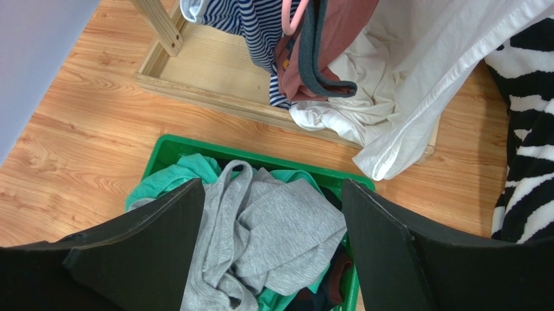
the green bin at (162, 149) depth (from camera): 48.7 centimeters
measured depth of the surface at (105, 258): 6.4 centimeters
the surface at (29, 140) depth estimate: 59.7 centimeters
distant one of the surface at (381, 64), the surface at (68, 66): the surface at (68, 66)
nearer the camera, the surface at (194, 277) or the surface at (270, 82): the surface at (194, 277)
